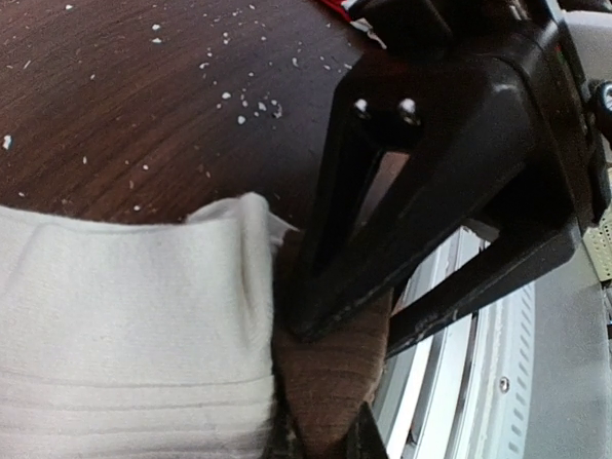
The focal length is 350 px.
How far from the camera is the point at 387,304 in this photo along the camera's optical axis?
0.097 m

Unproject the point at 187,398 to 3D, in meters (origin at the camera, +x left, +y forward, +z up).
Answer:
(0.031, 0.079, -0.044)

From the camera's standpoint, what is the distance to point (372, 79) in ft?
0.301

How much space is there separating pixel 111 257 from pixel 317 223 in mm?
58

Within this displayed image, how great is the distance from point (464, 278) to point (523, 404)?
0.528 feet

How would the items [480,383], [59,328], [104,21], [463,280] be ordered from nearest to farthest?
[59,328]
[463,280]
[104,21]
[480,383]

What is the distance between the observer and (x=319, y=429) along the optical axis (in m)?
0.073

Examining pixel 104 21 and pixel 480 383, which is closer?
pixel 104 21

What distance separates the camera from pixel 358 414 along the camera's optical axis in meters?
0.075

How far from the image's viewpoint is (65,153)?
8.8 centimetres

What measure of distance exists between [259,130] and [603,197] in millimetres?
132

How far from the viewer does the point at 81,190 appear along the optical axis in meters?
0.088

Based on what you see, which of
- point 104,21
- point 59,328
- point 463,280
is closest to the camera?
point 59,328

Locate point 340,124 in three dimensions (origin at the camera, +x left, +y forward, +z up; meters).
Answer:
(-0.010, 0.100, 0.031)

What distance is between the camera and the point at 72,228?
8.2 centimetres

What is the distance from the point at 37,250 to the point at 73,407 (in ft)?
0.135

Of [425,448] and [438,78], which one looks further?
[425,448]

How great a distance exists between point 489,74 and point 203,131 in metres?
0.098

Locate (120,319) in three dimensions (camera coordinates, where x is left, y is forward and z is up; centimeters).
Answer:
(4.8, 7.8, -2.3)

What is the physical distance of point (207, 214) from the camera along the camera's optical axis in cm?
10.7

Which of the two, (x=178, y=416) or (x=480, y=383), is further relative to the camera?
(x=480, y=383)

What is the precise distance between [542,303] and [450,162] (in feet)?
0.861

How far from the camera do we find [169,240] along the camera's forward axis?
9.1cm
